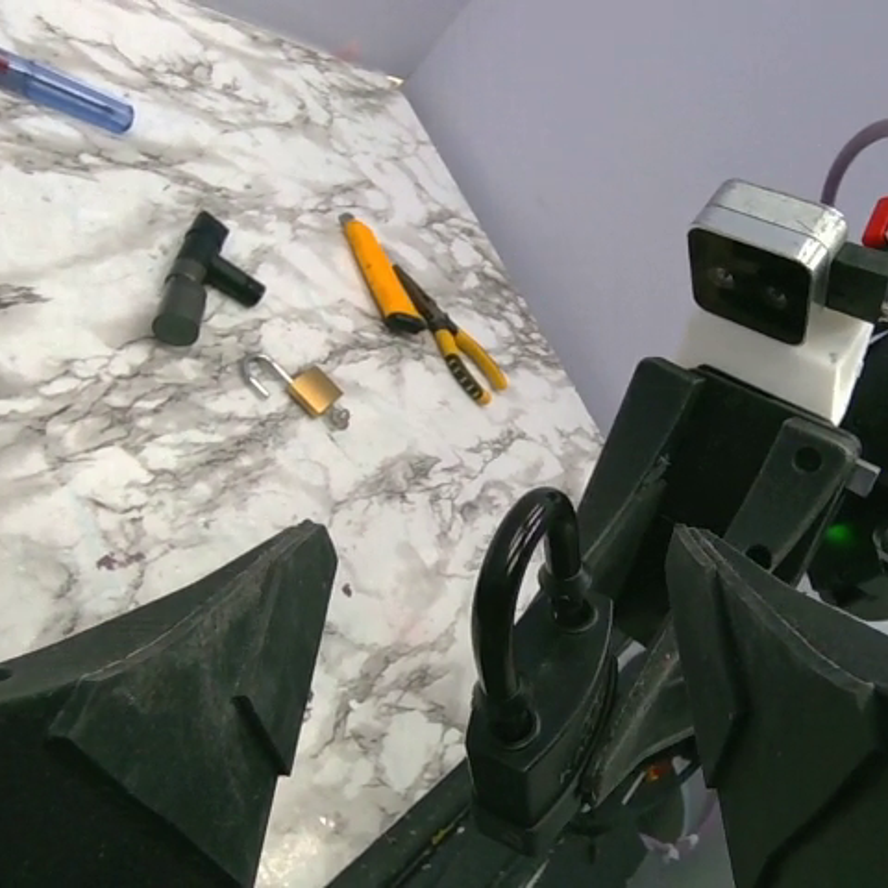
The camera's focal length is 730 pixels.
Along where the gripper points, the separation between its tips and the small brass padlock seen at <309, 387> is 31 centimeters.
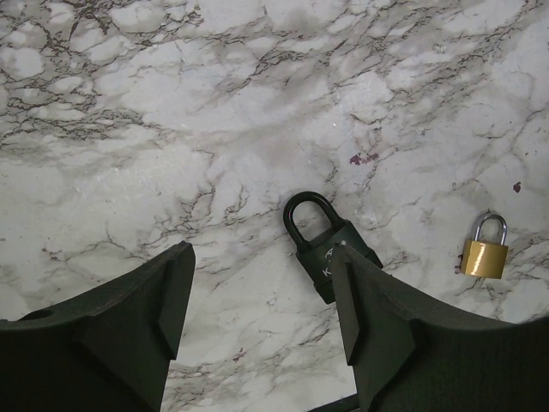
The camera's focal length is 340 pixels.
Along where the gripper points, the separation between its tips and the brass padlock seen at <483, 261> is 7 centimeters.
